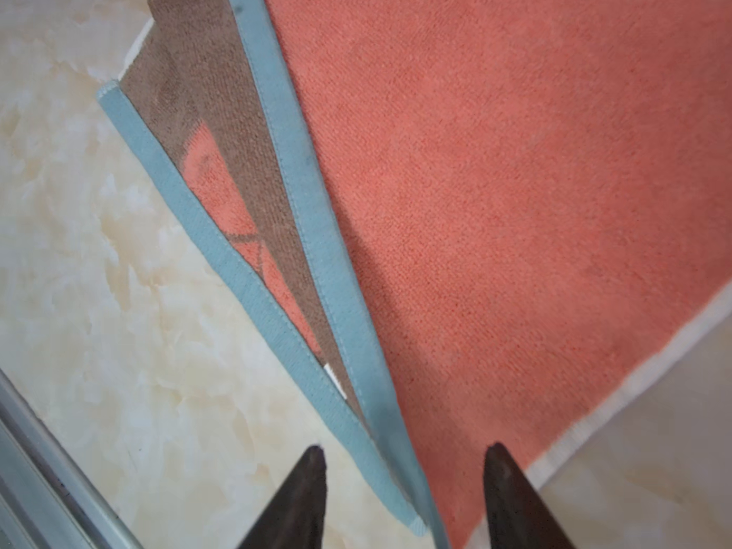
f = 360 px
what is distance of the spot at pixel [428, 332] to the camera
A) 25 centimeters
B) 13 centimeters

B

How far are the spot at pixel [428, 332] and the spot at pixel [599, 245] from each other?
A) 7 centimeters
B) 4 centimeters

A

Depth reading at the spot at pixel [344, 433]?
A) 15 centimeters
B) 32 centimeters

A

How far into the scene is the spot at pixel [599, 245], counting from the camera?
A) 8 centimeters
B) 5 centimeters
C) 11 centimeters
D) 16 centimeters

C

